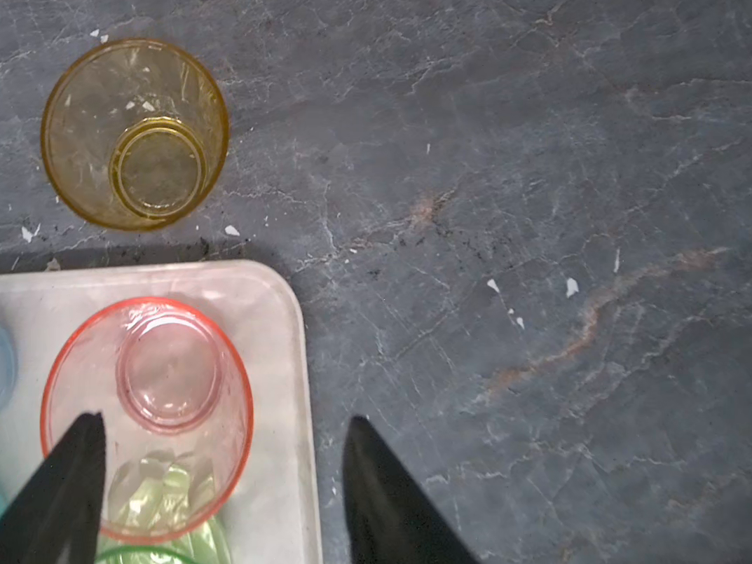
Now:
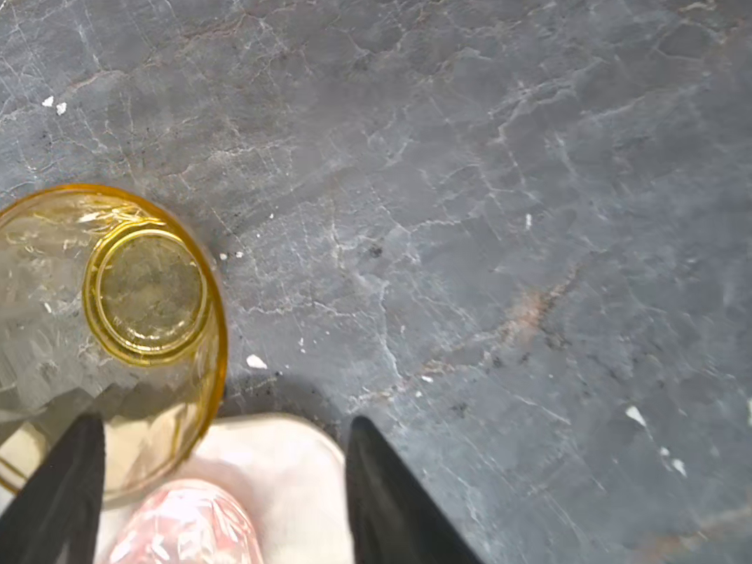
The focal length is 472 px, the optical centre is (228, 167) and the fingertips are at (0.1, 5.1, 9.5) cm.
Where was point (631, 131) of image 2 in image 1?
[497, 95]
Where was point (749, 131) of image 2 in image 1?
[571, 103]
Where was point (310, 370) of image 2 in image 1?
[270, 239]
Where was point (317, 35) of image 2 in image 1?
[293, 10]
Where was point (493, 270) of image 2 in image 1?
[403, 179]
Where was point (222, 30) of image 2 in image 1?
out of view
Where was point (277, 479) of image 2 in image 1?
[241, 313]
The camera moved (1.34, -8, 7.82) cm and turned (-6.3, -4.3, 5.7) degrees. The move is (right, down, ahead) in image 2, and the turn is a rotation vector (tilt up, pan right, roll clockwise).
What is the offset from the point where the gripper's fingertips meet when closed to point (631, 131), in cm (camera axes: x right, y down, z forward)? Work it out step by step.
Match in image 1: (497, 95)
Lens distortion: small
Without the rotation = (497, 95) rotated by (6.3, 4.3, -5.7) degrees = (542, 5)
Disparity in y = 5 - 131 = -126 px
Pixels from centre = 5 - 167 = -162 px
Depth = (focal length · move down - pixels from centre · move ahead) / disparity = (472 · (-8) - (-162) · 7.82) / (-126) = (-3776 - (-1266.84)) / (-126) = -2509.16 / (-126) = 19.9 cm
Right of the camera ≈ 17.1 cm
Down from the camera ≈ -1.4 cm
From the fingertips = (right, down, depth) - fingertips = (17.1, -1.4, 19.9) - (0.1, 5.1, 9.5) = (17.0, -6.5, 10.4) cm
Between the fingers? no
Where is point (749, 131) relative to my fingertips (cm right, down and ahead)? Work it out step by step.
Match in image 1: (571, 103)
Lens distortion: small
Without the rotation = (571, 103) rotated by (6.3, 4.3, -5.7) degrees = (627, 4)
Disparity in y = 4 - 131 = -127 px
Pixels from centre = 4 - 167 = -163 px
Depth = (focal length · move down - pixels from centre · move ahead) / disparity = (472 · (-8) - (-163) · 7.82) / (-127) = (-3776 - (-1274.66)) / (-127) = -2501.34 / (-127) = 19.7 cm
Right of the camera ≈ 21.9 cm
Down from the camera ≈ -1.4 cm
From the fingertips = (right, down, depth) - fingertips = (21.9, -1.4, 19.7) - (0.1, 5.1, 9.5) = (21.8, -6.5, 10.2) cm
Between the fingers? no
